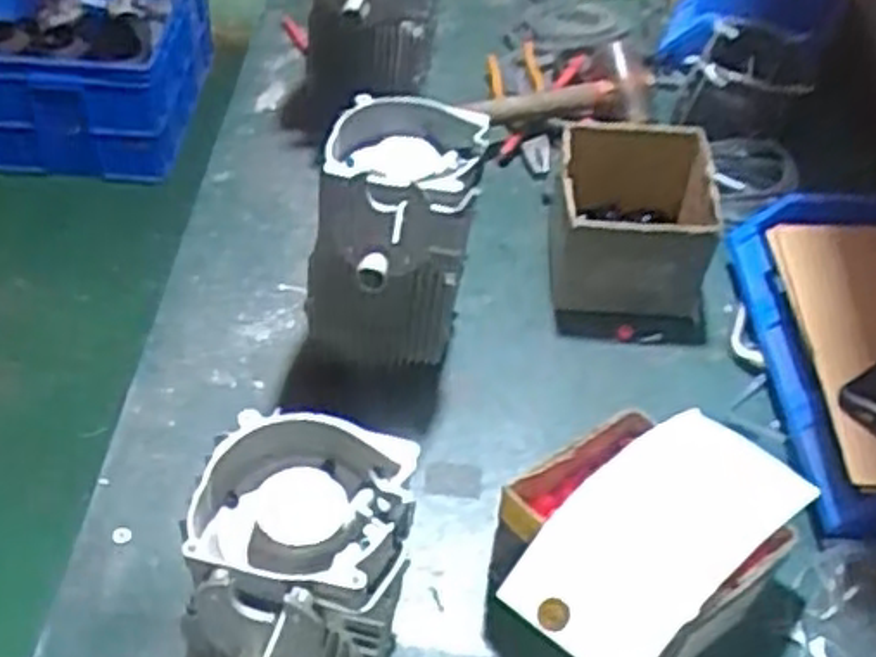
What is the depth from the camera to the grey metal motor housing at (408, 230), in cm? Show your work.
Edge pixels: (416, 96), (362, 366)
Actual size across the line of sight: about 22.7 cm
Apparent size = sqrt((416 - 362)^2 + (366 - 96)^2) = 275 px
Focal length: about 1010 px
Depth = focal length * actual size / apparent size = 1010 * 22.7 / 275 = 83.4 cm
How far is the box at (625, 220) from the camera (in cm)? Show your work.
Edge pixels: (632, 123), (632, 317)
Actual size across the line of sight: about 18.2 cm
Apparent size = 317 - 123 = 194 px
Depth = focal length * actual size / apparent size = 1010 * 18.2 / 194 = 94.8 cm
